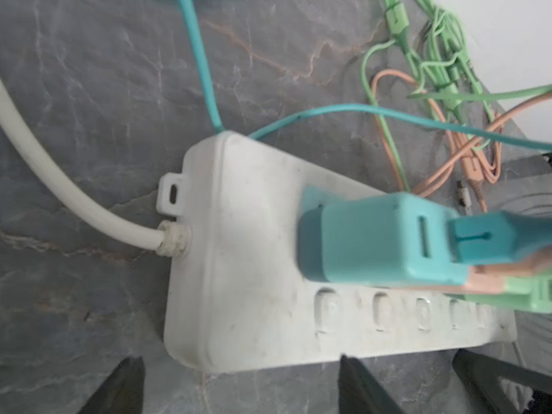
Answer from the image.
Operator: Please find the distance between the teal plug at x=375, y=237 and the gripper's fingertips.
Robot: 55 mm.
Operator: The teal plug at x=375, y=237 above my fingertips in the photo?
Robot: Yes.
